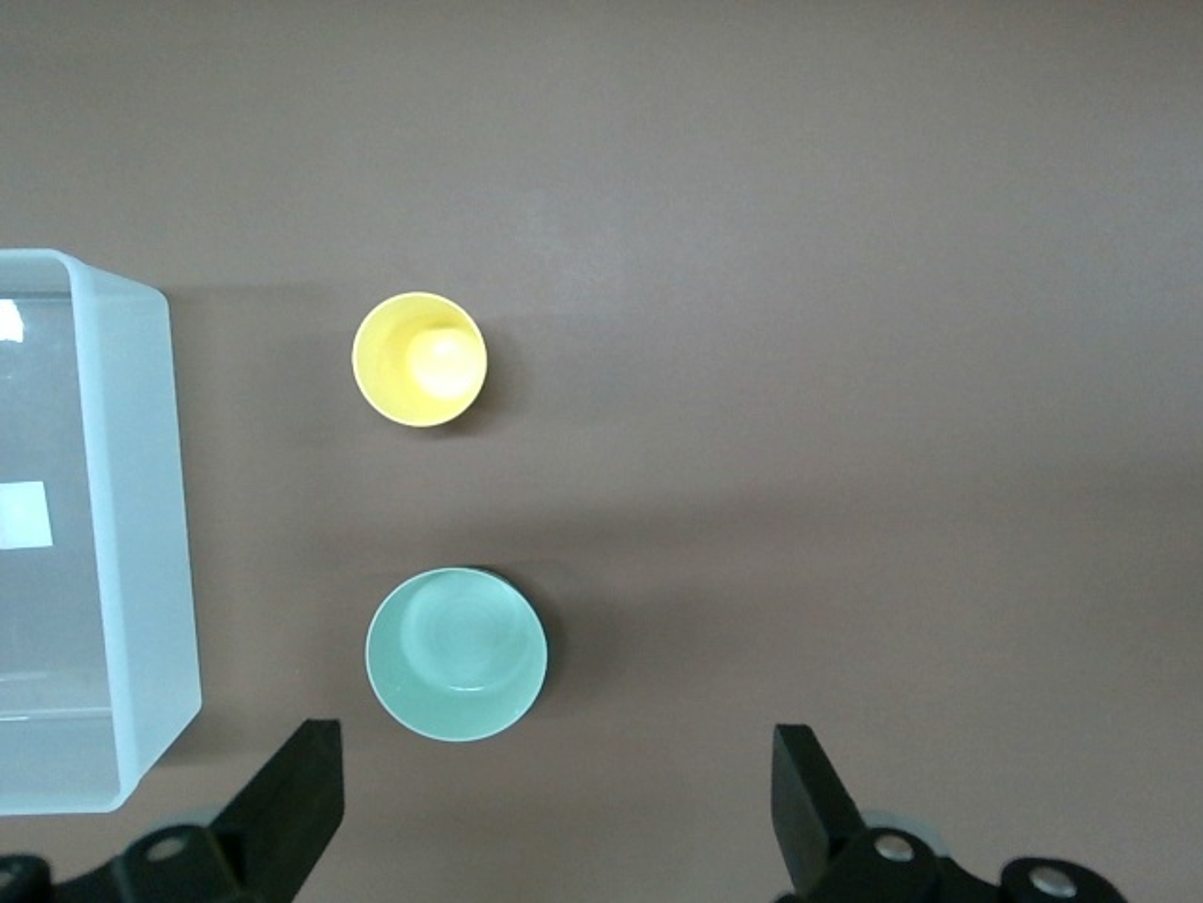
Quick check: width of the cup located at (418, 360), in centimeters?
Approx. 8.4 cm.
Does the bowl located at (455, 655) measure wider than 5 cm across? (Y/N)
Y.
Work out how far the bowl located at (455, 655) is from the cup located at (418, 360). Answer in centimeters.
Approx. 20.9 cm.
